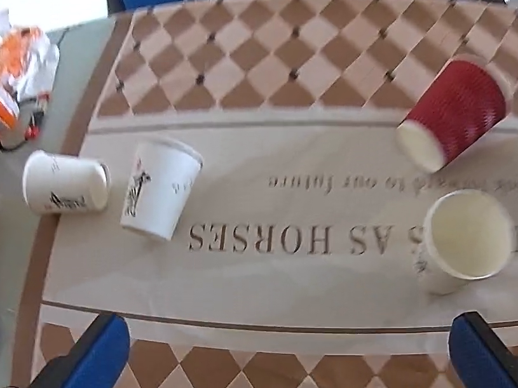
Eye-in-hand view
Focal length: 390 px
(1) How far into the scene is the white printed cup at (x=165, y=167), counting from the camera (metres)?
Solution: 0.371m.
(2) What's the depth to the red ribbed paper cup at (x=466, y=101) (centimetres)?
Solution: 36.3cm.
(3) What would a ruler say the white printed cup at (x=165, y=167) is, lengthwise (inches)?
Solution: 3.8in.
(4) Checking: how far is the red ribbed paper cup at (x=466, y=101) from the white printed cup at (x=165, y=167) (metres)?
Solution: 0.312m.
